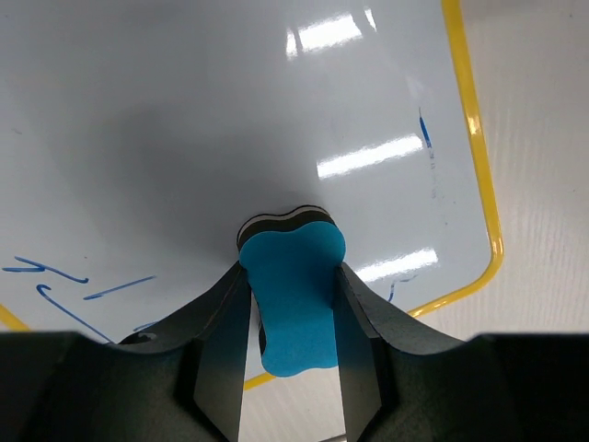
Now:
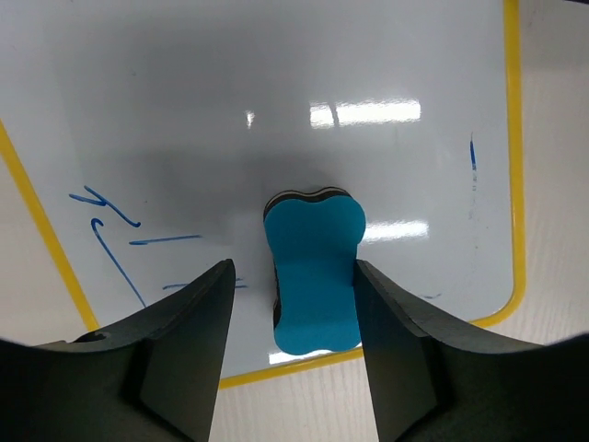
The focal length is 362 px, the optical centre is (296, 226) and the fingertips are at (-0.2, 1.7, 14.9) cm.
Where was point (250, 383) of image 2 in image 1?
[256, 386]
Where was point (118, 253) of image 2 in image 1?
[76, 310]
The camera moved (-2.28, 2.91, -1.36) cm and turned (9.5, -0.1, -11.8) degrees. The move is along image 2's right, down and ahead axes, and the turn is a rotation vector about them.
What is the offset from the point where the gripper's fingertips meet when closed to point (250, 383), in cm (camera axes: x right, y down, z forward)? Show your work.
Same point in image 1: (256, 386)
Lens distortion: small
Corrected for the turn = (256, 386) rotated by (-9.5, 0.1, 11.8) degrees = (212, 451)
Disparity in y = 451 - 383 = 68 px
Pixels from centre = 451 - 226 = 225 px
Depth = (focal length * move down - pixels from centre * move ahead) / disparity = (362 * 2.91 - 225 * (-1.36)) / 68 = (1053.42 - (-306)) / 68 = 1359.42 / 68 = 20.0 cm
Right of the camera = (x - centre x) * depth / focal length = (250 - 296) * 20.0 / 362 = -2.5 cm
Down from the camera = (y - centre y) * depth / focal length = (383 - 226) * 20.0 / 362 = 8.7 cm
From the fingertips = (right, down, depth) - fingertips = (-2.5, 8.7, 20.0) - (-0.2, 1.7, 14.9) = (-2.3, 7.0, 5.1) cm
Between the fingers? no
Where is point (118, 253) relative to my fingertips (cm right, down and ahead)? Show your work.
Same point in image 1: (76, 310)
Lens distortion: small
Corrected for the turn = (76, 310) rotated by (-9.5, 0.1, 11.8) degrees = (48, 326)
Disparity in y = 326 - 253 = 73 px
Pixels from centre = 326 - 226 = 100 px
Depth = (focal length * move down - pixels from centre * move ahead) / disparity = (362 * 2.91 - 100 * (-1.36)) / 73 = (1053.42 - (-136)) / 73 = 1189.42 / 73 = 16.3 cm
Right of the camera = (x - centre x) * depth / focal length = (118 - 296) * 16.3 / 362 = -8.0 cm
Down from the camera = (y - centre y) * depth / focal length = (253 - 226) * 16.3 / 362 = 1.2 cm
From the fingertips = (right, down, depth) - fingertips = (-8.0, 1.2, 16.3) - (-0.2, 1.7, 14.9) = (-7.8, -0.5, 1.4) cm
Between the fingers? no
